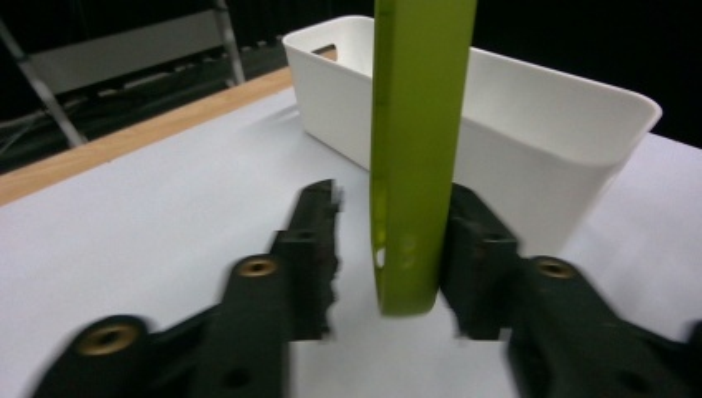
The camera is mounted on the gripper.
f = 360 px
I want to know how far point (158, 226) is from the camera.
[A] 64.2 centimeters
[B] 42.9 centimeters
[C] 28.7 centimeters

[C]

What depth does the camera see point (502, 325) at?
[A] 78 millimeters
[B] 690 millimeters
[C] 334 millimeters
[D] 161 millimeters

[A]

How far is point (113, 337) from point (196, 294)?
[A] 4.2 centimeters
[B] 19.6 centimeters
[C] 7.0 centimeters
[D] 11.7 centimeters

[B]

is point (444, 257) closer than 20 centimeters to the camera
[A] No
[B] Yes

[B]

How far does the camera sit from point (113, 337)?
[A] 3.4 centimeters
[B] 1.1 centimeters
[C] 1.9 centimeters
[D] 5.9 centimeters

[D]

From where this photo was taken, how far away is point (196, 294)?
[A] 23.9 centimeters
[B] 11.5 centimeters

[A]

